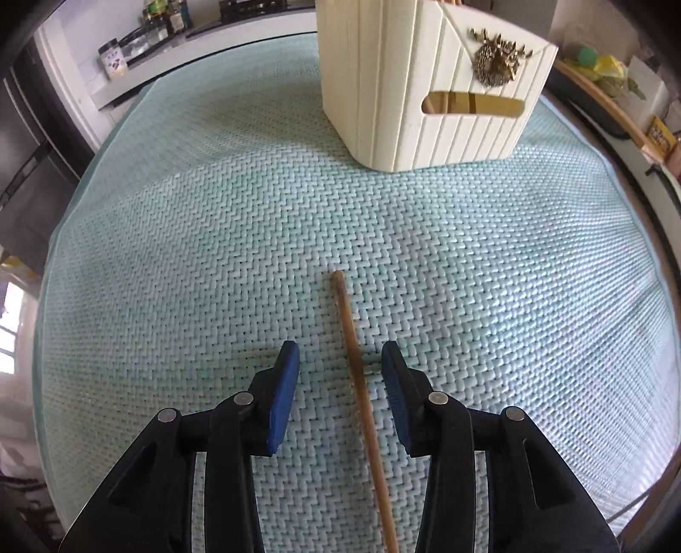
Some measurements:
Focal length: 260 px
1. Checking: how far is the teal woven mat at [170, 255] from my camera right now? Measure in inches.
About 6.1 inches.
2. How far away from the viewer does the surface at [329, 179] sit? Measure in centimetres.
Close to 17.7 centimetres.
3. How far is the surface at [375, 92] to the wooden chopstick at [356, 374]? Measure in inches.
It's about 6.1 inches.
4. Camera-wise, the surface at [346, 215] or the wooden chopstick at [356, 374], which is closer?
That would be the wooden chopstick at [356, 374].
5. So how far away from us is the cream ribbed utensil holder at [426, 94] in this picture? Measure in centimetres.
Its depth is about 11.6 centimetres.
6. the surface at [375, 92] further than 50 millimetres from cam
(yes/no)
Yes
